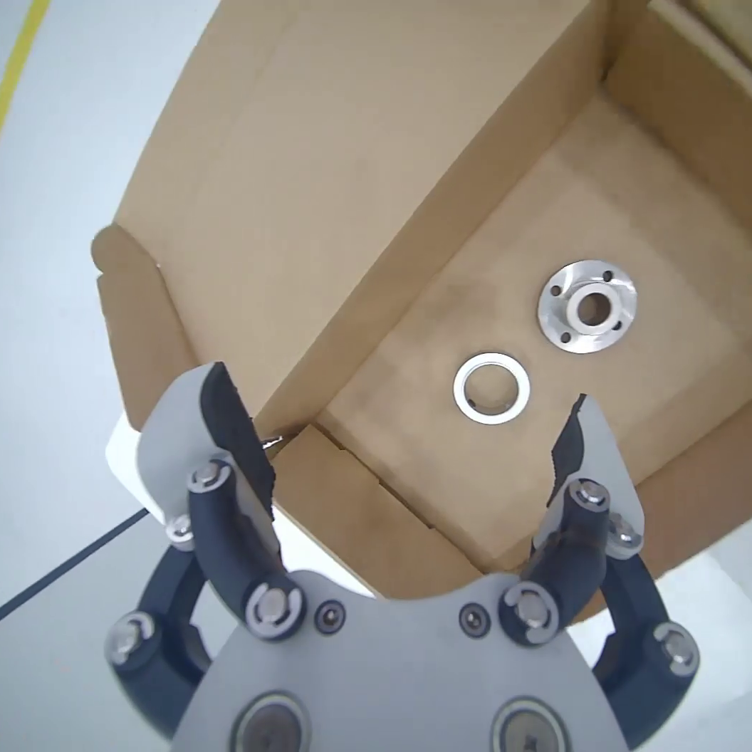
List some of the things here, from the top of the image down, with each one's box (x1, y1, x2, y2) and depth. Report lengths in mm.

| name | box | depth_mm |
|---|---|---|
| silver metal ring | [538, 260, 637, 353] | 210 |
| silver metal ring | [453, 352, 530, 425] | 222 |

